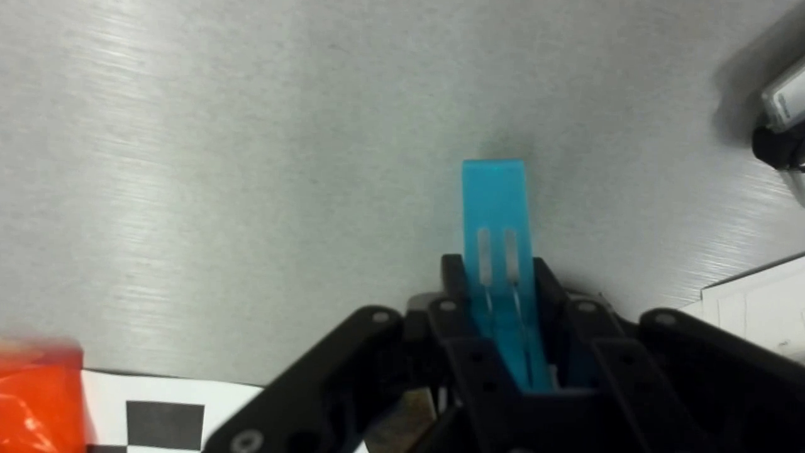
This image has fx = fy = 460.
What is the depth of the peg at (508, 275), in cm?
15.3
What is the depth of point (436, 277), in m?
0.233
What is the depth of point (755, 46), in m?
0.190
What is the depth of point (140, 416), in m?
0.261
